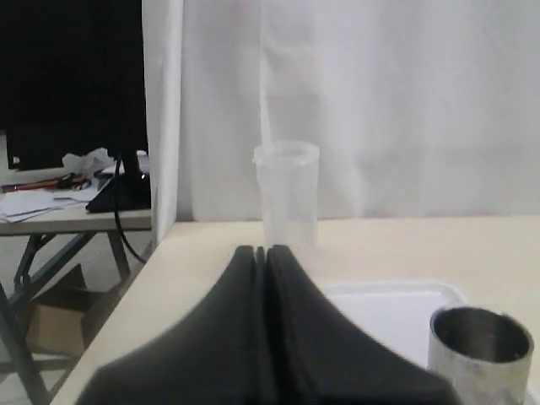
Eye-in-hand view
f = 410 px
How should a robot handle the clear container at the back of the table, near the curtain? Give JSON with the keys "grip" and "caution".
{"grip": "close gently around its sides and keep it upright", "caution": "it is see-through and hard to make out against the white curtain, so approach slowly"}
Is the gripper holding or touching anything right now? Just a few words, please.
No, nothing that can be seen
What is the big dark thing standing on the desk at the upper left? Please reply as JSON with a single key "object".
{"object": "black monitor"}
Relative to the camera, is pixel column 14, row 190 nearer than pixel column 119, row 201?
nope
what is distance of the tray near column 388, row 299 to the camera
Report lengths in millimeters.
about 490 mm
